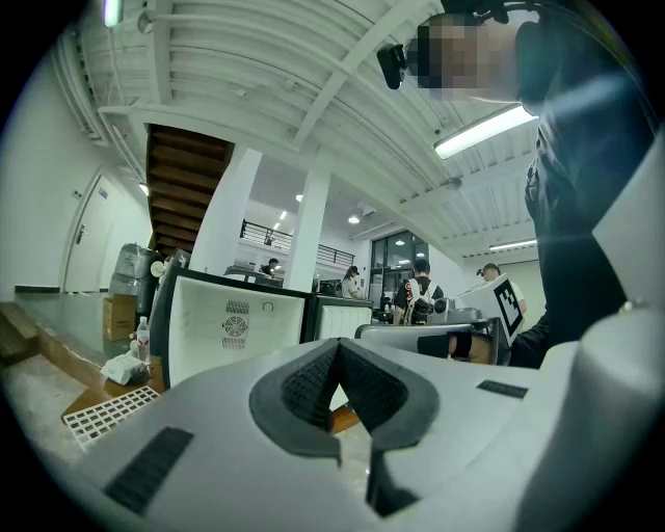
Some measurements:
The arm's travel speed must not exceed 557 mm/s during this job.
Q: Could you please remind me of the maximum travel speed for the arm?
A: The maximum travel speed for the arm is 557 mm/s.
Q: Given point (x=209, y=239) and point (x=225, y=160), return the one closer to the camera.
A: point (x=209, y=239)
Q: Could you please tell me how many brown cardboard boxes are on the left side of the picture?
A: There is one brown cardboard box on the left.
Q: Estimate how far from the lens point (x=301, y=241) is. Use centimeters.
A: 142 centimeters
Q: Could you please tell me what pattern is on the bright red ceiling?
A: The ceiling is white, not red.
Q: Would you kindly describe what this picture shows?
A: A wide fisheye view from behind a dark-tipped gripper shows an indoor workspace with a person in dark clothing standing close by on the right and several other people in the background.
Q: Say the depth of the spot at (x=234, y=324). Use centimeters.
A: 53 centimeters
